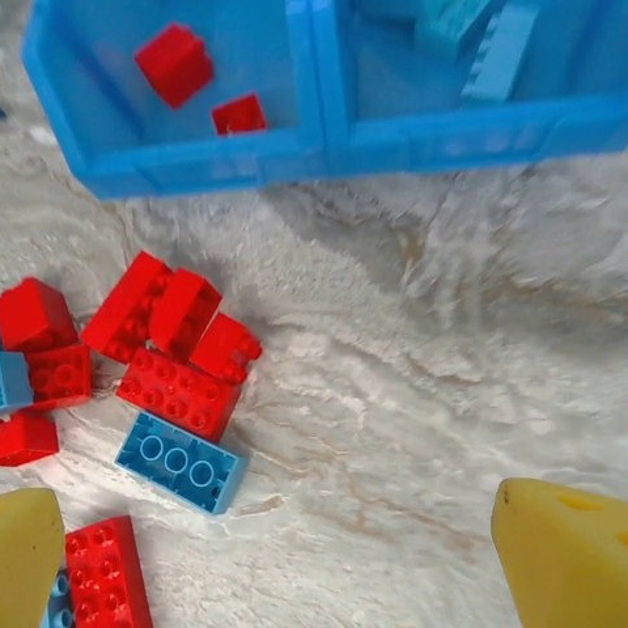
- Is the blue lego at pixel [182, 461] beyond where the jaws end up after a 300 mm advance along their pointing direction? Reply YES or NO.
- NO
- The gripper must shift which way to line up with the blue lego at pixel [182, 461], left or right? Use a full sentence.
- To bring the tool in line with the blue lego at pixel [182, 461], nudge it left.
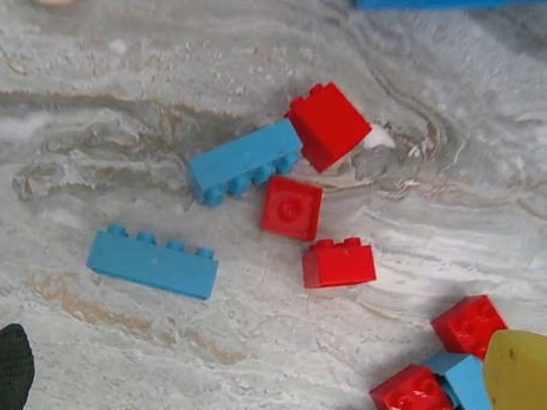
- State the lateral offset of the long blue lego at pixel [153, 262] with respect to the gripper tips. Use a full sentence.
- The lateral move that lines the hand up with the long blue lego at pixel [153, 262] is 50 mm left.
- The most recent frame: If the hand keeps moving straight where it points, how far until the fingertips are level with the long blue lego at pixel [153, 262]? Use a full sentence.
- The forward offset of the long blue lego at pixel [153, 262] from the gripper's fingertips along the approach axis is 125 mm.
